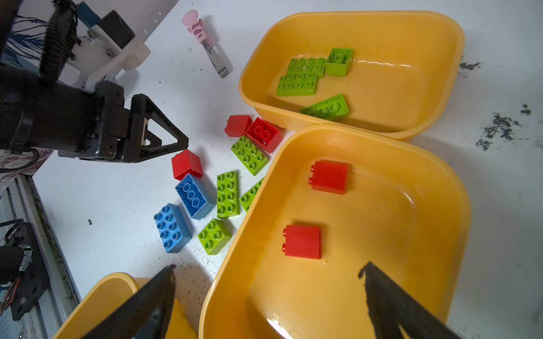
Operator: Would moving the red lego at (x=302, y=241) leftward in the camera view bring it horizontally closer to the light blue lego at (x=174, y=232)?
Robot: Yes
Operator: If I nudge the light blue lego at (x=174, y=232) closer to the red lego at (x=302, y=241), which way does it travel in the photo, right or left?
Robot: Right
